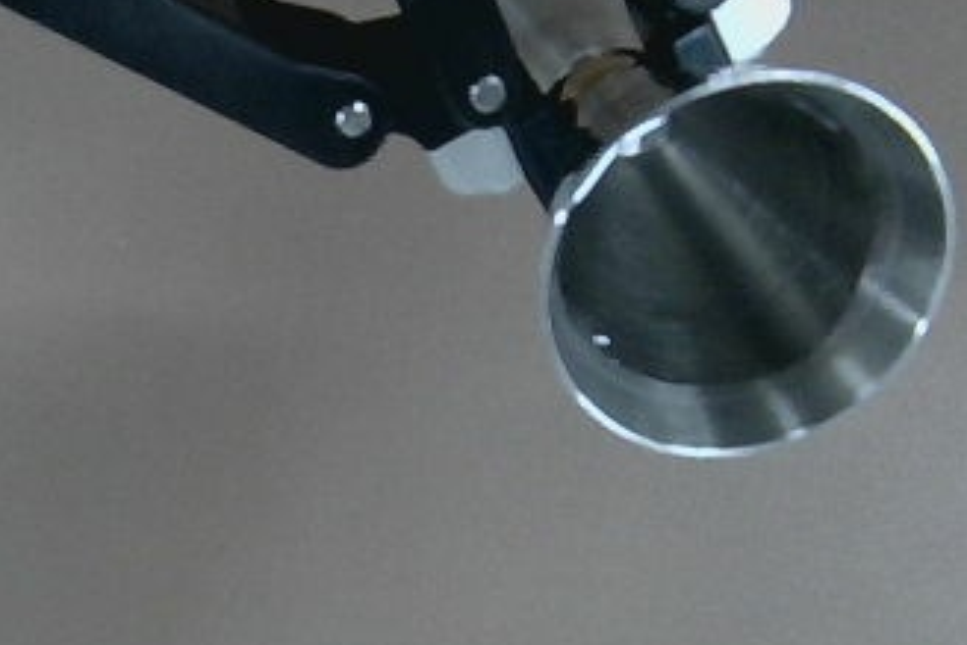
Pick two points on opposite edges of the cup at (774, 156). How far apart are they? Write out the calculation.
True size ~ 4.0 cm
Endpoints: (557, 196), (922, 129)
Size in the image = sqrt((922 - 557)**2 + (196 - 129)**2) = 371 px
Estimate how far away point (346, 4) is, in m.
0.34
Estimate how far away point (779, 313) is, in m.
0.18
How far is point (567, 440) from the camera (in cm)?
37.3
